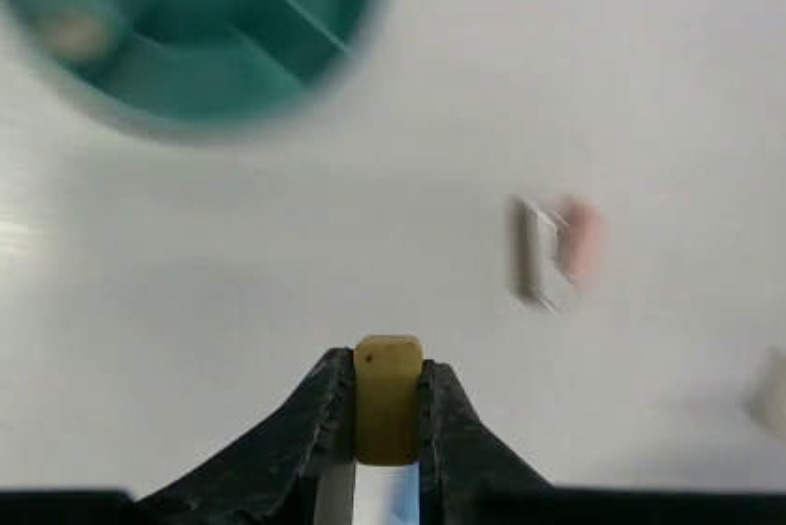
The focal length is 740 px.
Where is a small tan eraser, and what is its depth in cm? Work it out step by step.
Position in the image: (388, 367)
Endpoints: (387, 335), (387, 465)
Span in the image = 465 - 335 = 130 px
Actual span: about 2.4 cm
Depth = focal length * actual span / span in the image = 740 * 2.4 / 130 = 13.7 cm
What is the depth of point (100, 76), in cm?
28.7
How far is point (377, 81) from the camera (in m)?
0.40
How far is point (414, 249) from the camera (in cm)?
41.4
